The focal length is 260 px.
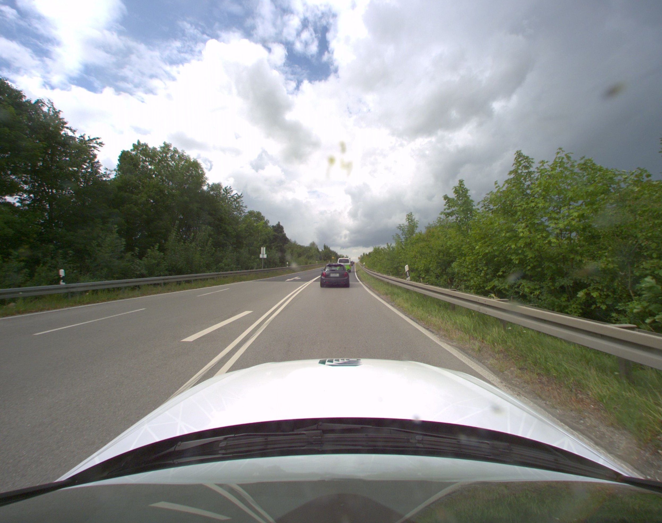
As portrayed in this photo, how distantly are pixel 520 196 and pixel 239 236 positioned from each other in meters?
36.0

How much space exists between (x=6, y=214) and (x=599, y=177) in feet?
70.8

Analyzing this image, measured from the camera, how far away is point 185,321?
698 centimetres

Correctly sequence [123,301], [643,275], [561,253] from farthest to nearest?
1. [123,301]
2. [561,253]
3. [643,275]

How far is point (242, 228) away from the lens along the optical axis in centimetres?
3444

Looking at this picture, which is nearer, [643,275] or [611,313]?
[643,275]

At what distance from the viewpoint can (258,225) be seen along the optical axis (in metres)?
44.8

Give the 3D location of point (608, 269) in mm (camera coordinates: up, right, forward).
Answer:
(-142, 5043, 4571)

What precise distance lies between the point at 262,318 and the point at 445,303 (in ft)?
17.1

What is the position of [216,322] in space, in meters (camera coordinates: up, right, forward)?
(-1.57, -2.97, 6.77)

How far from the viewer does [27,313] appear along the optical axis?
8550mm

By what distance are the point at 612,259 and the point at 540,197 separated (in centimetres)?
222

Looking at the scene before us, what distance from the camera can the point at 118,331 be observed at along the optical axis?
6017 millimetres

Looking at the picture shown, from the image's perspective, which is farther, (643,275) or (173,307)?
(173,307)

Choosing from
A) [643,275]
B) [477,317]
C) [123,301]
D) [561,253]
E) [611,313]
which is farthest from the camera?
[123,301]

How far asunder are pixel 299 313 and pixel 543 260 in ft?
21.0

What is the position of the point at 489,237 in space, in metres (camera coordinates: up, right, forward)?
(0.70, 4.73, 7.59)

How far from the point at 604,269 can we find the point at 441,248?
246 inches

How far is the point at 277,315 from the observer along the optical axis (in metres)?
7.42

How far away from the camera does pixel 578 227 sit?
497cm

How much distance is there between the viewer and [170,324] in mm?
6731

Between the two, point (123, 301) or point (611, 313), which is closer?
point (611, 313)

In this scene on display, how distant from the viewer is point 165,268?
15.6 m
